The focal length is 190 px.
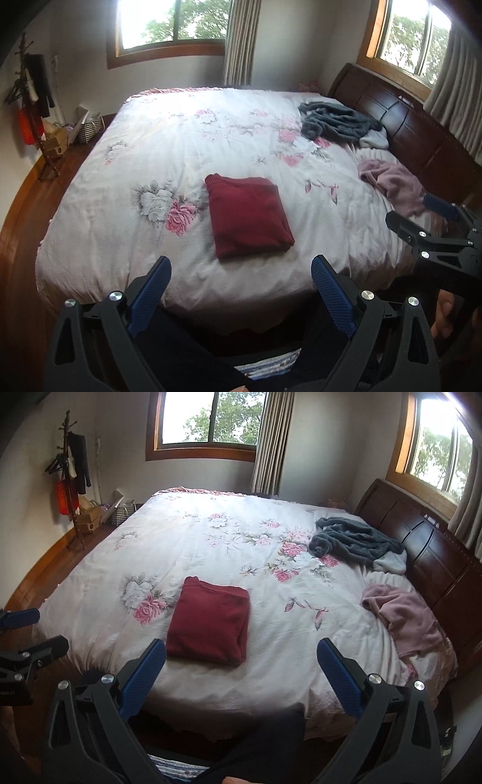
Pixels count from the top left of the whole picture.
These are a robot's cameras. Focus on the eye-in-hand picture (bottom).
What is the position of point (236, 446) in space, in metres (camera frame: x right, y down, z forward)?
(-0.065, -1.675, 1.682)

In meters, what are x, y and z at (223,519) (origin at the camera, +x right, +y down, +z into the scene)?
(-0.128, -0.482, 1.191)

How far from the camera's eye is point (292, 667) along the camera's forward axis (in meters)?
0.500

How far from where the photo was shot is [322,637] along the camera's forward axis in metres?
0.585

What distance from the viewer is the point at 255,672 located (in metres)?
0.483

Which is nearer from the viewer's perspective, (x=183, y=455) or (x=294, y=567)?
(x=294, y=567)

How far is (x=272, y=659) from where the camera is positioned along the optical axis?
517mm

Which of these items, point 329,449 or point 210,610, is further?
point 329,449

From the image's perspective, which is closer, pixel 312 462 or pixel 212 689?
pixel 212 689

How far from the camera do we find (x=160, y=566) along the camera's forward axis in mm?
758

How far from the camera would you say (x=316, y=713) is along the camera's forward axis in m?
0.414

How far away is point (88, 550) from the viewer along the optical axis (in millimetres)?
1553

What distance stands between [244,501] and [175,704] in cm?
149.2

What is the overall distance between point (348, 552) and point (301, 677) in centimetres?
76.2

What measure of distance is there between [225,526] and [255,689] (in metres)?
0.967

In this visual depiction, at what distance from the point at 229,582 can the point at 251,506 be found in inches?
35.93

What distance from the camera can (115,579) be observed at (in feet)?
2.128
